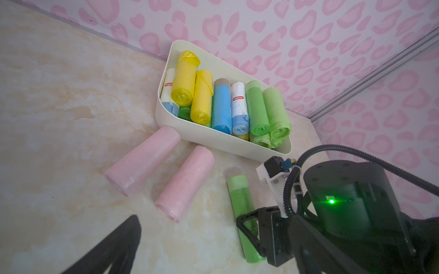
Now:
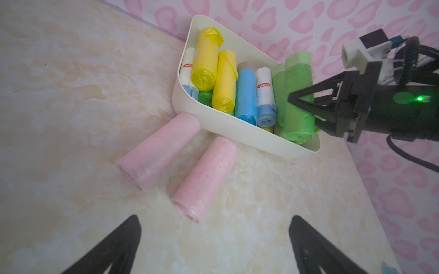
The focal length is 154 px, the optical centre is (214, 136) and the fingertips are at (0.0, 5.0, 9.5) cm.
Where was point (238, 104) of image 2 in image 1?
[214, 116]
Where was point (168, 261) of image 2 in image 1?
[153, 259]
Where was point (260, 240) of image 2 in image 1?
[239, 236]
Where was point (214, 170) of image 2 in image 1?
[193, 175]
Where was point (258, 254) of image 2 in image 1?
[237, 250]
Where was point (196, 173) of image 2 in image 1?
[176, 178]
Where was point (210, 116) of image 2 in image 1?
[188, 128]
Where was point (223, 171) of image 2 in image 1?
[201, 176]
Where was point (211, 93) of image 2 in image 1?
[190, 107]
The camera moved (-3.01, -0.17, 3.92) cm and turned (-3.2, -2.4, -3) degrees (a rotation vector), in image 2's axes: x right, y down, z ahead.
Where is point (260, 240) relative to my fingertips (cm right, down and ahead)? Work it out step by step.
Same point in image 1: (239, 236)
Lens distortion: small
Without the rotation = (239, 236) rotated by (3.2, 2.4, 3) degrees = (240, 226)
Shift in x = 240 − 260 = -20 px
Pixels from centre = 240 − 214 = 26 px
Depth = (focal length × move right − pixels from centre × move ahead) / shift = (154 × (-3.01) − 26 × 3.92) / (-20) = (-463.54 − 101.92) / (-20) = -565.46 / (-20) = 28.3 cm
Right of the camera ≈ 8.5 cm
Down from the camera ≈ 17.9 cm
Offset = (right, down, depth) − fingertips = (8.5, 17.9, 28.3) − (0.0, 5.0, 9.5) = (8.5, 12.9, 18.8) cm
Between the fingers? no
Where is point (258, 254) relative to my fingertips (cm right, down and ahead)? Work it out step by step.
Same point in image 1: (237, 250)
Lens distortion: small
Without the rotation = (237, 250) rotated by (3.2, 2.4, 3) degrees = (237, 239)
Shift in x = 237 − 258 = -21 px
Pixels from centre = 237 − 214 = 23 px
Depth = (focal length × move right − pixels from centre × move ahead) / shift = (154 × (-3.01) − 23 × 3.92) / (-21) = (-463.54 − 90.16) / (-21) = -553.7 / (-21) = 26.4 cm
Right of the camera ≈ 7.5 cm
Down from the camera ≈ 19.1 cm
Offset = (right, down, depth) − fingertips = (7.5, 19.1, 26.4) − (0.0, 5.0, 9.5) = (7.5, 14.1, 16.9) cm
Between the fingers? no
